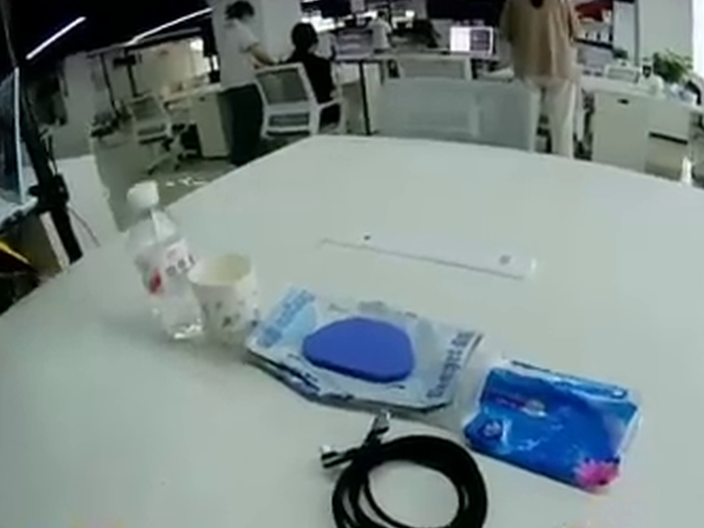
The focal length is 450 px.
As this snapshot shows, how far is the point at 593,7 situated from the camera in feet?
14.640

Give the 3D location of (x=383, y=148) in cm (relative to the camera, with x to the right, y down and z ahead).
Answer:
(8.0, -29.2, 109.8)

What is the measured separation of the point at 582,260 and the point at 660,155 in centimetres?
454.9

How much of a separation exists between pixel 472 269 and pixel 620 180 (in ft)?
1.804

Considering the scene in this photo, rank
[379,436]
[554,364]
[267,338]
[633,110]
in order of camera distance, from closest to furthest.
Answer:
[379,436] < [554,364] < [267,338] < [633,110]

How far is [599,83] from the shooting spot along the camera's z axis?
280.4 cm

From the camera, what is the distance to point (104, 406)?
38.7 centimetres

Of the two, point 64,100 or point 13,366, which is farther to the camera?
point 64,100

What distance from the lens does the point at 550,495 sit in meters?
0.264

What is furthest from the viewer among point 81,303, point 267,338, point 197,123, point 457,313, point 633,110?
point 197,123

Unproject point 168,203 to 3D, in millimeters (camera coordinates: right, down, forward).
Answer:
(-1523, -546, 3509)

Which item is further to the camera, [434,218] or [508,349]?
[434,218]

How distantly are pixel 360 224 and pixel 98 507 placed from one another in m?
0.534

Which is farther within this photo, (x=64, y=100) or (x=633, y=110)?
(x=64, y=100)

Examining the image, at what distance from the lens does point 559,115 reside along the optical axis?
100.44 inches

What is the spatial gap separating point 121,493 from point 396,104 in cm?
121.0

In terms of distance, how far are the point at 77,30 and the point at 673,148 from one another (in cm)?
720.4

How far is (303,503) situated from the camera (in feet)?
0.929

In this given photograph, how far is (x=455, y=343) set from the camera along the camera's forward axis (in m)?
0.390

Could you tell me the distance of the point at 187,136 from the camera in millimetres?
4528

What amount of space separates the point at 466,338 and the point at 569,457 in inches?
5.75

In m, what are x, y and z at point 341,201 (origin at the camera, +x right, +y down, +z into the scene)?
(-0.018, -0.112, 0.794)

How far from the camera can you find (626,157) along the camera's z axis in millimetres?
2604
